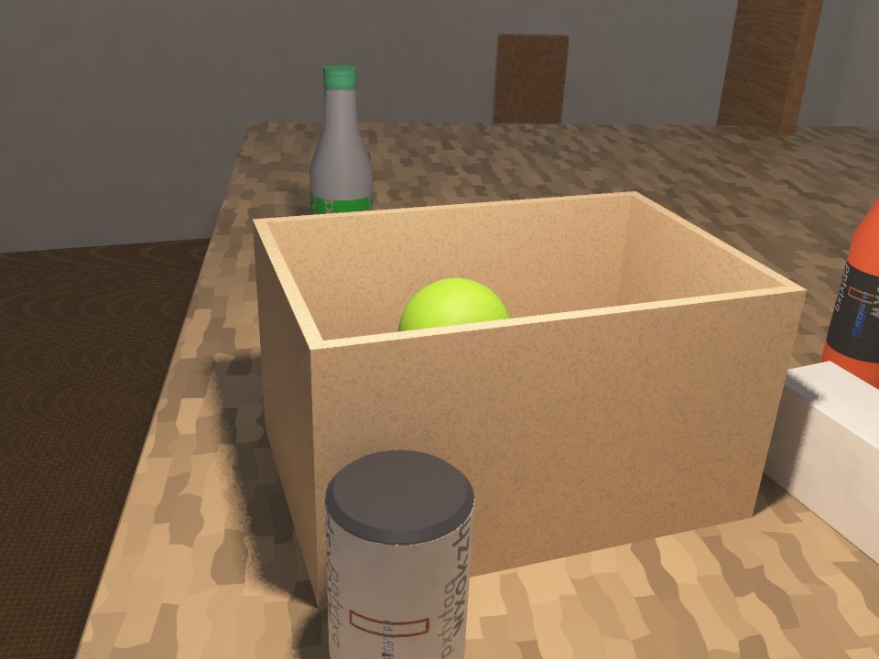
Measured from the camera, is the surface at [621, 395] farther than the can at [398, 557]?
Yes
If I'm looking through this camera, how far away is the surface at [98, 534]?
~1841 mm
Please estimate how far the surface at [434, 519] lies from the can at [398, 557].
~24 mm
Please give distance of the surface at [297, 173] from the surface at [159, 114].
~2120 mm
